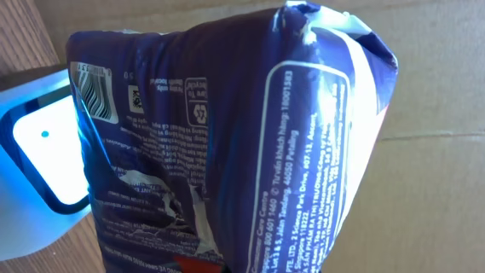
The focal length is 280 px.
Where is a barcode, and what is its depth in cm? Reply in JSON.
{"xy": [91, 77], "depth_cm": 10.0}
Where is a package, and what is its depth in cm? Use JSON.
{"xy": [232, 107], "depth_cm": 6.4}
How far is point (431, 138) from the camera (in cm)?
29.4
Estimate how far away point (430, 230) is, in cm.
34.2
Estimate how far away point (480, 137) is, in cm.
29.1
